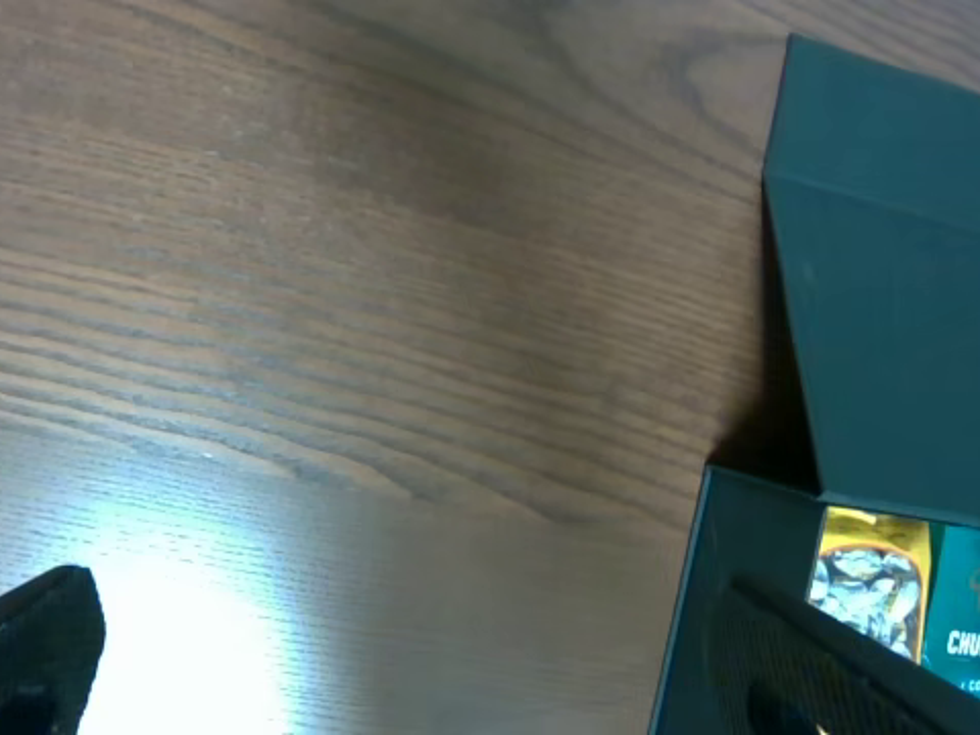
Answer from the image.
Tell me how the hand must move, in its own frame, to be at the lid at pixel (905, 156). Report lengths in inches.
right 11.6 inches, up 0.6 inches, forward 12.9 inches
